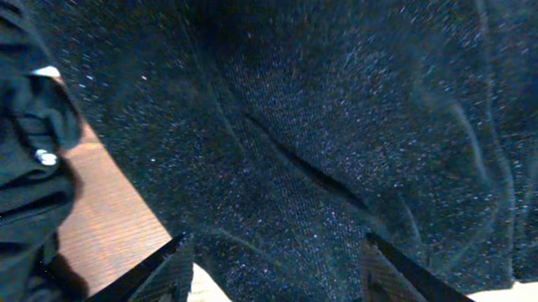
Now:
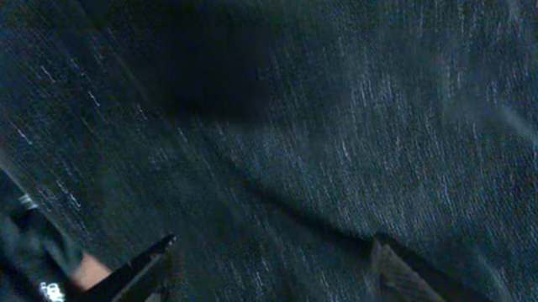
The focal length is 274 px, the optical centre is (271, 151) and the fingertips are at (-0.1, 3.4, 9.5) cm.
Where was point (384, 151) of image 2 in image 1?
[359, 106]
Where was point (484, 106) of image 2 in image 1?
[442, 92]
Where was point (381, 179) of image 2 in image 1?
[350, 128]
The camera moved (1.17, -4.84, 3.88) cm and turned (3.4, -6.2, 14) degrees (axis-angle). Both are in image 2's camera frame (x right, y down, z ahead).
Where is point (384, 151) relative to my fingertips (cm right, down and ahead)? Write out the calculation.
Same point in image 1: (359, 106)
Lens distortion: small
Without the rotation = (359, 106) rotated by (-3.4, 6.2, -14) degrees = (379, 97)
Disparity in y = 97 - 151 = -54 px
Pixels from centre = 97 - 151 = -54 px
Depth = (focal length · move down - pixels from centre · move ahead) / disparity = (274 · (-4.84) - (-54) · 3.88) / (-54) = (-1326.16 - (-209.52)) / (-54) = -1116.64 / (-54) = 20.7 cm
Right of the camera = (x - centre x) · depth / focal length = (384 - 271) · 20.7 / 274 = 8.5 cm
Down from the camera = (y - centre y) · depth / focal length = (151 - 151) · 20.7 / 274 = 0.0 cm
Offset = (right, down, depth) - fingertips = (8.5, 0.0, 20.7) - (-0.1, 3.4, 9.5) = (8.6, -3.4, 11.2) cm
Between the fingers? no
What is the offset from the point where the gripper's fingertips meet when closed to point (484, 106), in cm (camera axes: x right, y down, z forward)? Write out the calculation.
Same point in image 1: (442, 92)
Lens distortion: small
Without the rotation = (442, 92) rotated by (-3.4, 6.2, -14) degrees = (464, 60)
Disparity in y = 60 - 106 = -46 px
Pixels from centre = 60 - 151 = -91 px
Depth = (focal length · move down - pixels from centre · move ahead) / disparity = (274 · (-4.84) - (-91) · 3.88) / (-46) = (-1326.16 - (-353.08)) / (-46) = -973.08 / (-46) = 21.2 cm
Right of the camera ≈ 16.7 cm
Down from the camera ≈ -3.6 cm
Offset = (right, down, depth) - fingertips = (16.7, -3.6, 21.2) - (-0.1, 3.4, 9.5) = (16.8, -7.0, 11.7) cm
Between the fingers? no
